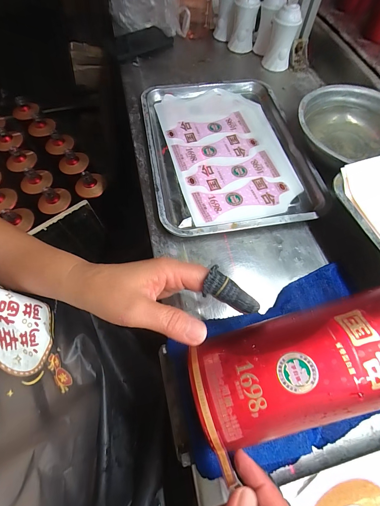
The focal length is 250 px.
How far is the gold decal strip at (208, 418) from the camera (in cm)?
18.3
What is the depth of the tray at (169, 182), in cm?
42.4
